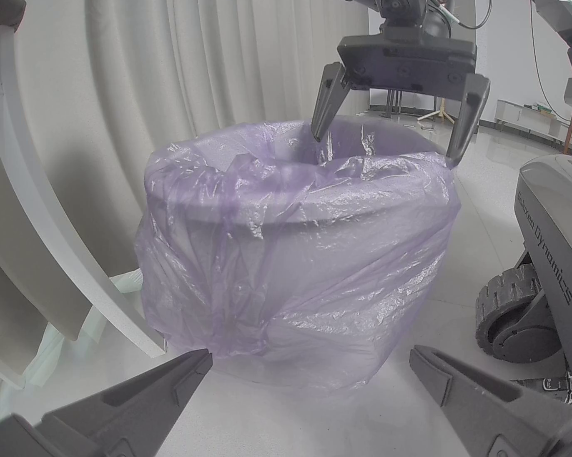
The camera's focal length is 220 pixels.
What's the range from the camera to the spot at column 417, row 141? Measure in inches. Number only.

5.8

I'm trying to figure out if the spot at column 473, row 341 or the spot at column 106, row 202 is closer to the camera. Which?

spot at column 473, row 341

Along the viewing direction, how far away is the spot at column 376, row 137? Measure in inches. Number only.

8.1

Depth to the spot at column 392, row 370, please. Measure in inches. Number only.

8.4

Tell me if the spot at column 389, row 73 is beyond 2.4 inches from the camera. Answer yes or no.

Yes

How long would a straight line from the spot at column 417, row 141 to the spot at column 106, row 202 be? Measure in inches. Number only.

18.1

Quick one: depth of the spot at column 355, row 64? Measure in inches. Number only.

5.8

